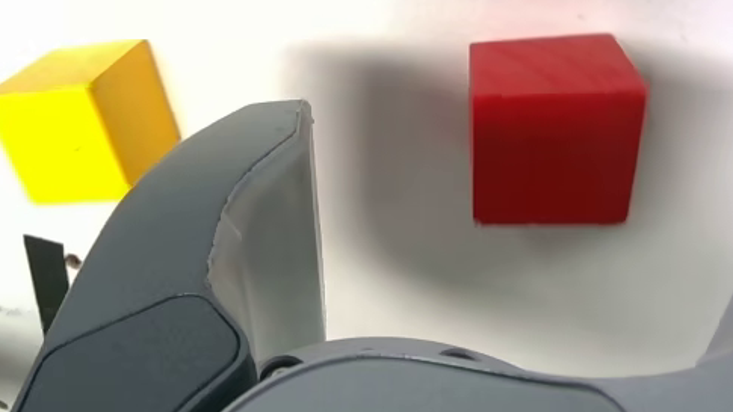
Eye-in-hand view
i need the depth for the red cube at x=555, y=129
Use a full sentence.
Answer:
Relative to the camera, the red cube at x=555, y=129 sits at a depth of 144 millimeters.
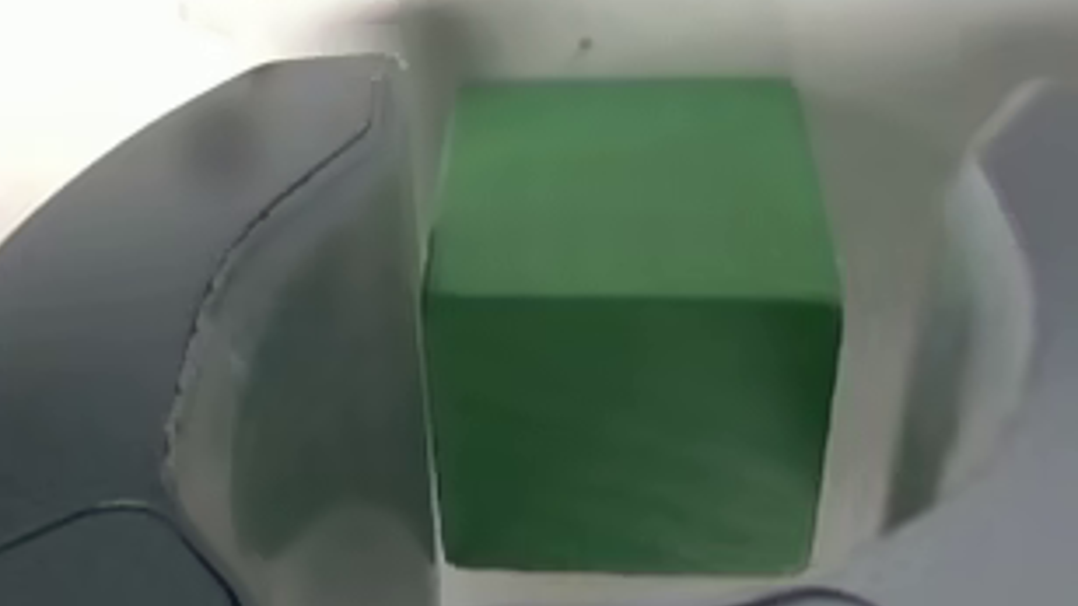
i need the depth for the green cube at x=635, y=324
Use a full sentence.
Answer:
Relative to the camera, the green cube at x=635, y=324 sits at a depth of 119 millimeters.
